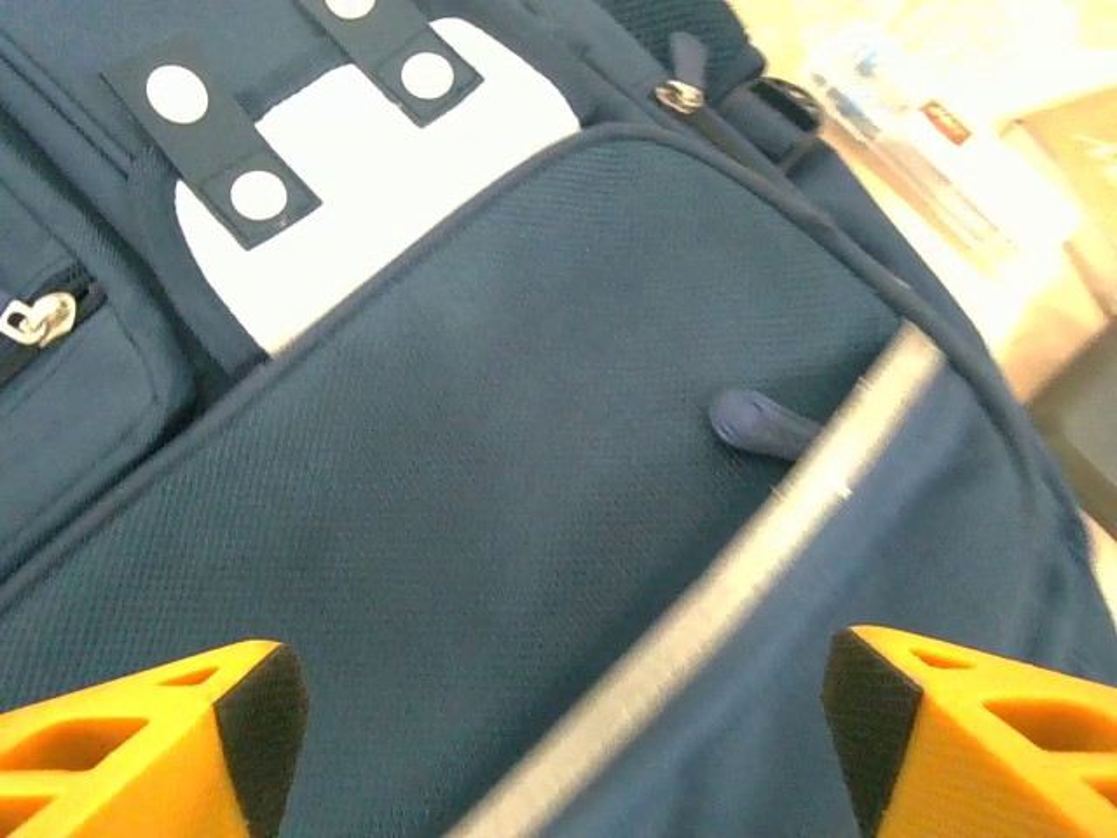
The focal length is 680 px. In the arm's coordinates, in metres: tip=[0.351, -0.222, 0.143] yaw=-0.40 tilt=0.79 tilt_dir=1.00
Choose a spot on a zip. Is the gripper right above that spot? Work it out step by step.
Zip: pixel (37, 323)
Where the gripper would land: (511, 653)
Gap right in the picture ~ -0.119 m
Gap up in the picture ~ 0.077 m
Picture right, in the arm's axes = (cos(yaw), sin(yaw)) = (cos(-0.40), sin(-0.40)) = (0.921, -0.389)
Picture up, in the arm's axes = (-sin(yaw), cos(yaw)) = (0.389, 0.921)
Move = gap right * picture right + gap up * picture up = -0.119 * (0.921, -0.389) + 0.077 * (0.389, 0.921) = (-0.080, 0.117) m
Target = tip + move = (0.351, -0.222) + (-0.080, 0.117) = (0.271, -0.105) m
Length of the move = sqrt((-0.080)**2 + 0.117**2) = 0.142 m
Lined up (within 0.02 m)? 0.142 >= 0.02, so no
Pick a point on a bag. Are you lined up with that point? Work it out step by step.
Bag: pixel (571, 402)
Where the gripper would land: (511, 653)
Gap right in the picture ~ 0.013 m
Gap up in the picture ~ 0.059 m
Picture right, in the arm's axes = (cos(yaw), sin(yaw)) = (cos(-0.40), sin(-0.40)) = (0.921, -0.389)
Picture up, in the arm's axes = (-sin(yaw), cos(yaw)) = (0.389, 0.921)
Move = gap right * picture right + gap up * picture up = 0.013 * (0.921, -0.389) + 0.059 * (0.389, 0.921) = (0.035, 0.049) m
Target = tip + move = (0.351, -0.222) + (0.035, 0.049) = (0.386, -0.173) m
Length of the move = sqrt(0.035**2 + 0.049**2) = 0.060 m
Lined up (within 0.02 m)? 0.060 >= 0.02, so no
